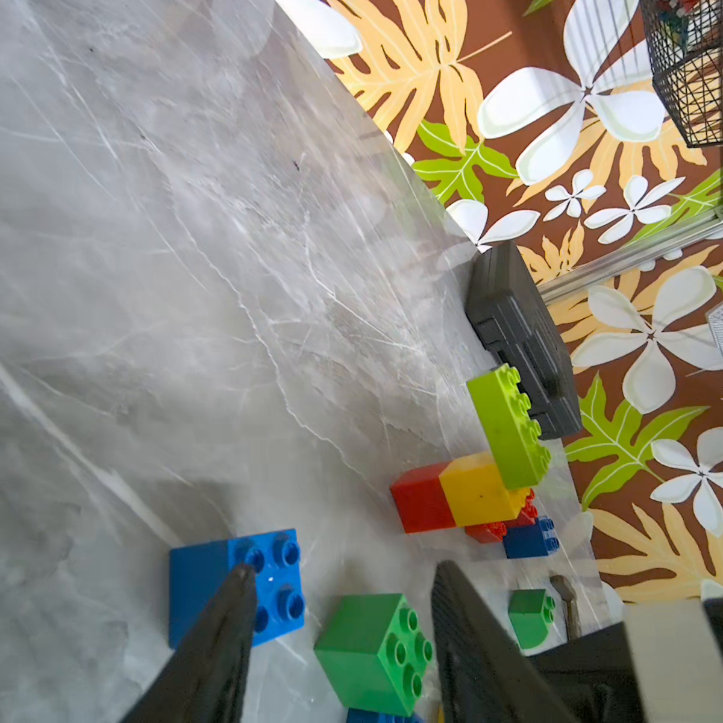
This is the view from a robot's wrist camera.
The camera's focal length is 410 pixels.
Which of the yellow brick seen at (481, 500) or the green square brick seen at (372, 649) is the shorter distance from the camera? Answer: the green square brick
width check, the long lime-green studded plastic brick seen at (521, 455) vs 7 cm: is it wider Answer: no
